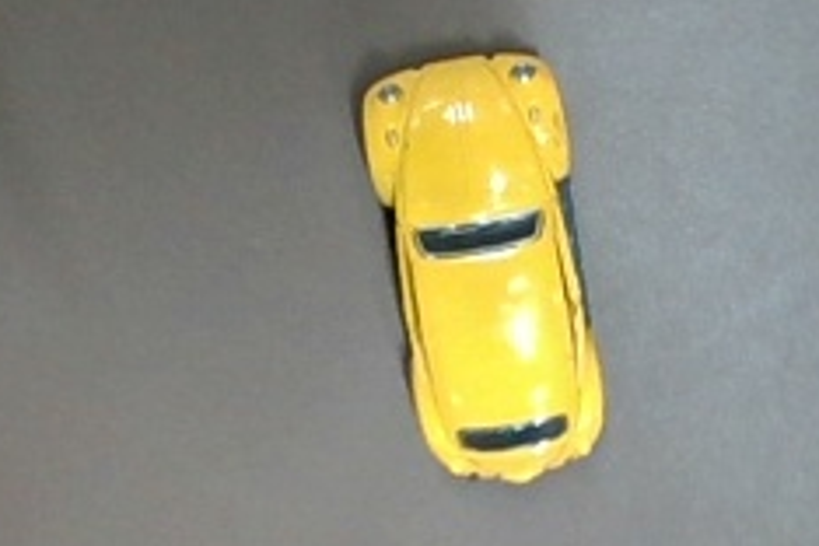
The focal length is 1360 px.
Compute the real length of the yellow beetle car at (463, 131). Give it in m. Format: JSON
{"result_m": 0.099}
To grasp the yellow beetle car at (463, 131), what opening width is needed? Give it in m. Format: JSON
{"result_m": 0.041}
